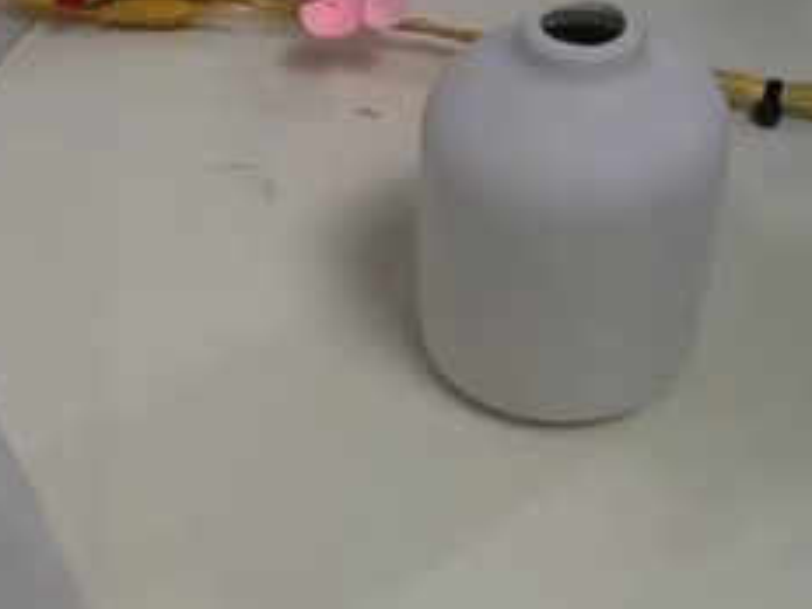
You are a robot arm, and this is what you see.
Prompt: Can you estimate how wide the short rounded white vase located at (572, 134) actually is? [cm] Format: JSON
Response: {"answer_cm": 6.3}

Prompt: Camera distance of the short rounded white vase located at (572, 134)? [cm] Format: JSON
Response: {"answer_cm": 27.5}

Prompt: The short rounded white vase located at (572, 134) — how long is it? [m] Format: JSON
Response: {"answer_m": 0.092}

